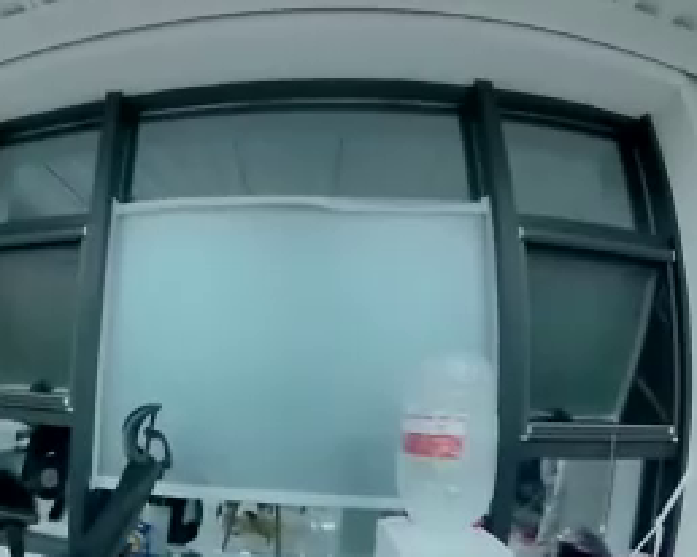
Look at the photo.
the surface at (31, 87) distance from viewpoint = 1.51 m.
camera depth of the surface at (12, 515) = 0.89 m.
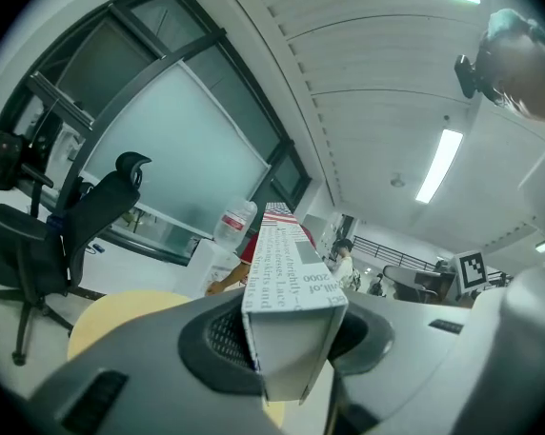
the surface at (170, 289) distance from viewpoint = 0.95 m.
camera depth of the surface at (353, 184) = 2.63 m.
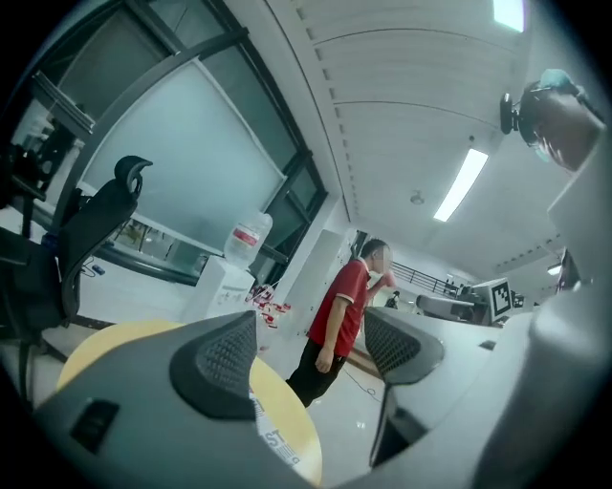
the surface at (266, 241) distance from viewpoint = 2.22 m.
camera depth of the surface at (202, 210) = 1.13 m.
